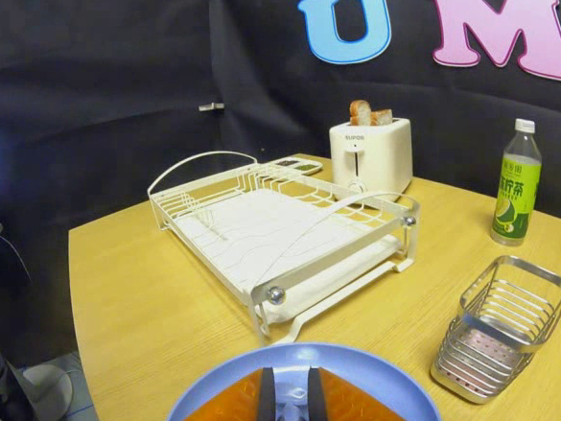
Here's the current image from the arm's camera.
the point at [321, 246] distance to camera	0.42 meters.
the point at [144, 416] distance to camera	0.19 meters.
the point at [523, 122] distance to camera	0.31 meters.
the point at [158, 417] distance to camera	0.19 meters.
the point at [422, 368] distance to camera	0.21 meters.
